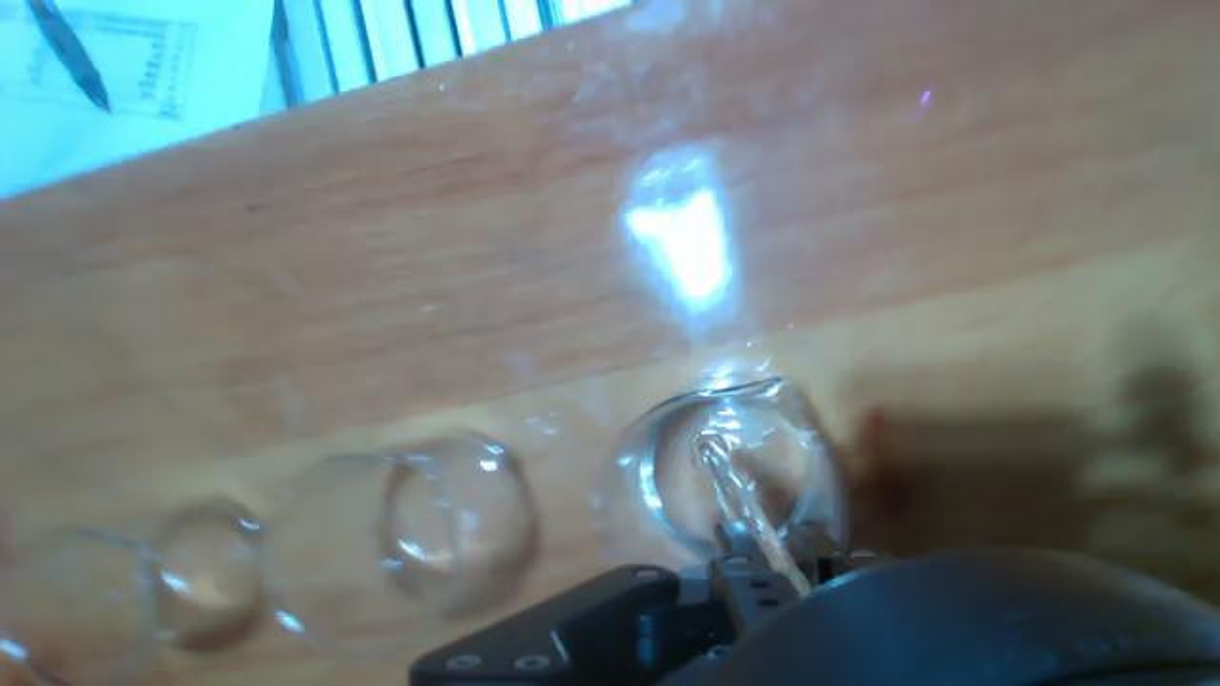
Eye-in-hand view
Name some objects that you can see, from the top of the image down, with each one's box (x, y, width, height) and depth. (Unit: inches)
white paper sheet: [0, 0, 273, 198], 17.6 in
dark pen: [27, 0, 84, 112], 18.0 in
clear glass cup: [593, 379, 255, 189], 15.6 in
clear glass cup: [265, 434, 273, 227], 17.2 in
clear glass cup: [0, 528, 156, 158], 18.2 in

